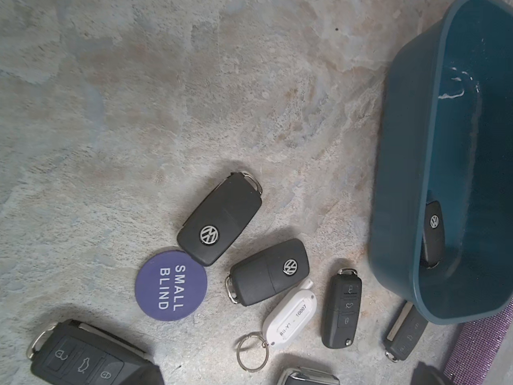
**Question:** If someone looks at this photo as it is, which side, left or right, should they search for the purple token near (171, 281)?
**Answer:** Left

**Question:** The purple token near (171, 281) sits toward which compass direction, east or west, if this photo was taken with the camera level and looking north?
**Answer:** West

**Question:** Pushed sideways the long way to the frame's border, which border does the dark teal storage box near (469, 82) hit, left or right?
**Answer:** Left

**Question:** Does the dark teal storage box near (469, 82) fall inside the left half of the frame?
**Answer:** No

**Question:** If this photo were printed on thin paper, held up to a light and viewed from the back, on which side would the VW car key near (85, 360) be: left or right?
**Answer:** Right

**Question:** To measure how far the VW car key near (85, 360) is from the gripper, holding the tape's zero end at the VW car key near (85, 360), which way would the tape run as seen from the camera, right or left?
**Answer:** Right

